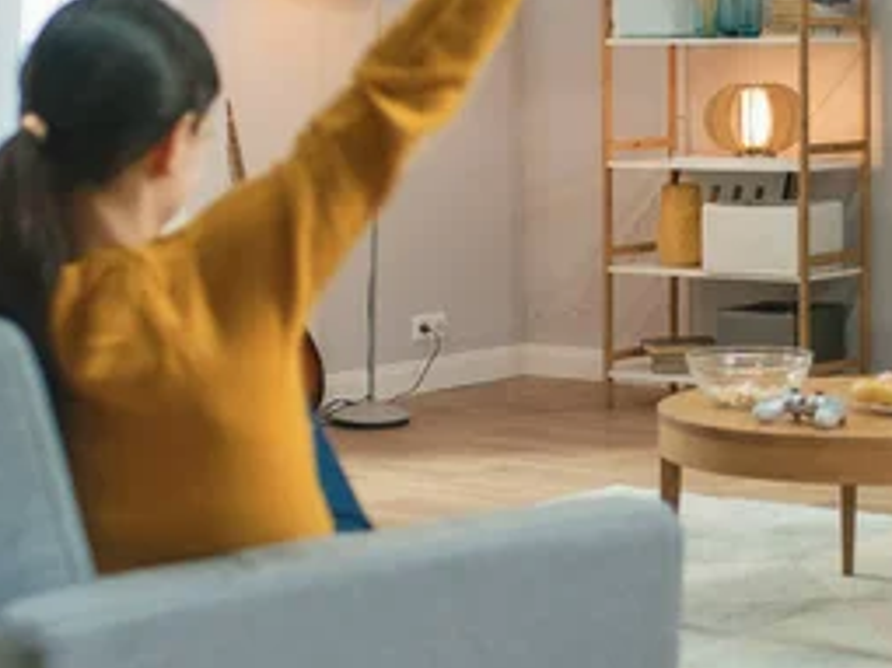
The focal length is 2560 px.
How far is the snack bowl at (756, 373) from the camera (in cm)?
452.0
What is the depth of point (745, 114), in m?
7.172
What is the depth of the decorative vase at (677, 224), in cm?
722.3
